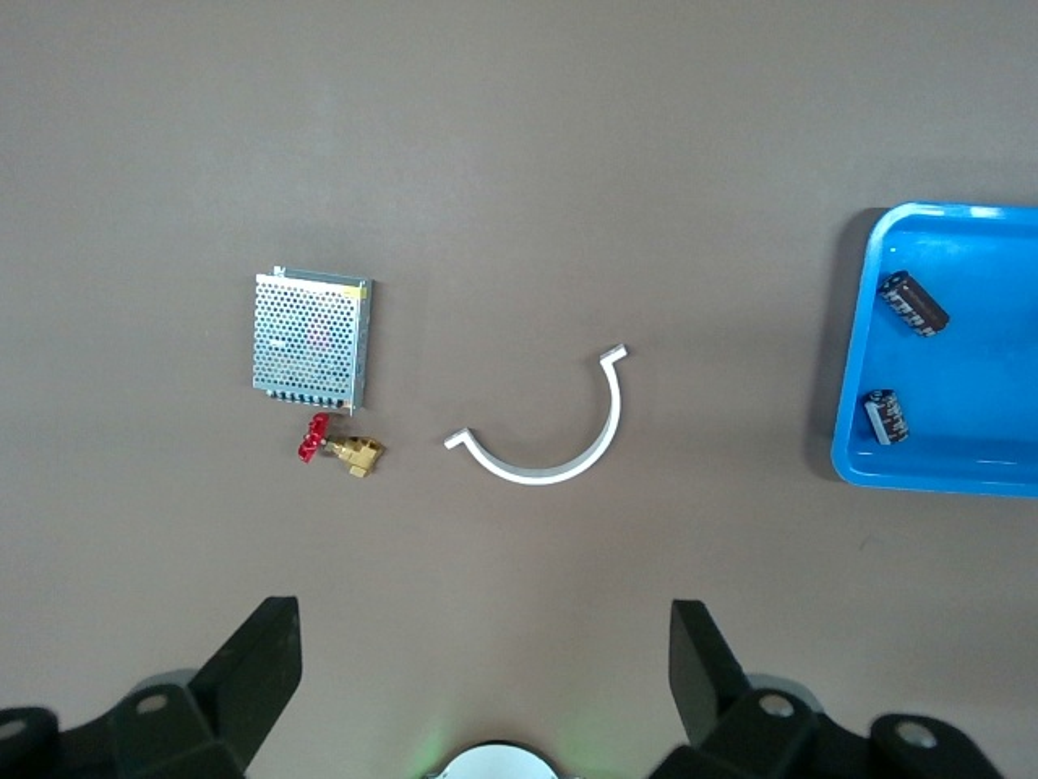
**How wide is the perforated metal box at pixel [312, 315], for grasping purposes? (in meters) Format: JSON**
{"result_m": 0.104}

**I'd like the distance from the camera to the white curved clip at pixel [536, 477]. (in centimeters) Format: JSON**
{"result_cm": 62.4}

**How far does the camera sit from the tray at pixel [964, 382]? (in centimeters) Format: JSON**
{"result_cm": 60.2}

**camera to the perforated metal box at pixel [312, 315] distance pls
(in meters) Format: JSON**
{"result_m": 0.585}

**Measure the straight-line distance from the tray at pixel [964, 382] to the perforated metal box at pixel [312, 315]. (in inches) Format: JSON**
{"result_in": 24.7}

